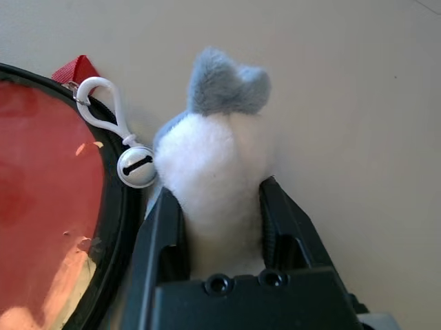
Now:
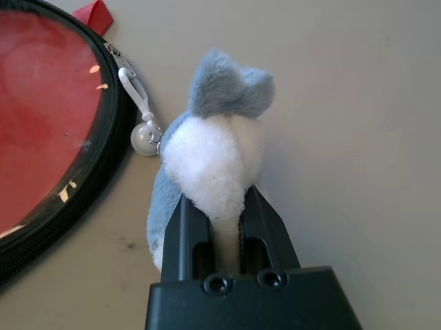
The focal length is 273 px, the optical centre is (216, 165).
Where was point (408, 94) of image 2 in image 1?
[426, 144]
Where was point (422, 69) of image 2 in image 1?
[434, 115]
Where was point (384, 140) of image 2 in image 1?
[413, 199]
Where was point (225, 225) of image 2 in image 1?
moved
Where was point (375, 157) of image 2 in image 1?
[407, 220]
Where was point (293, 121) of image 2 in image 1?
[315, 190]
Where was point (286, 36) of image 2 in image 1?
[294, 94]
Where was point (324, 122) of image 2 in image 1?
[348, 187]
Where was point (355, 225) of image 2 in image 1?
[401, 304]
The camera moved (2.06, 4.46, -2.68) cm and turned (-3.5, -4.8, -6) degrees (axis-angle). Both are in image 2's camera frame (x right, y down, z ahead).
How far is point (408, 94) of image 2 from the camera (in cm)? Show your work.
Same point in image 1: (426, 144)
Lens distortion: small
Corrected for the turn = (426, 144) rotated by (3.5, 4.8, 6) degrees = (468, 150)
Shift in x = 468 - 408 = 60 px
Pixels from centre = 468 - 216 = 252 px
Depth = (focal length × move right - pixels from centre × move ahead) / shift = (273 × 2.06 - 252 × (-2.68)) / 60 = (562.38 - (-675.36)) / 60 = 1237.74 / 60 = 20.6 cm
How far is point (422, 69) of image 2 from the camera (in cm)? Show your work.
Same point in image 1: (434, 115)
Lens distortion: small
Corrected for the turn = (434, 115) rotated by (3.5, 4.8, 6) degrees = (482, 120)
Shift in x = 482 - 422 = 60 px
Pixels from centre = 482 - 216 = 266 px
Depth = (focal length × move right - pixels from centre × move ahead) / shift = (273 × 2.06 - 266 × (-2.68)) / 60 = (562.38 - (-712.88)) / 60 = 1275.26 / 60 = 21.3 cm
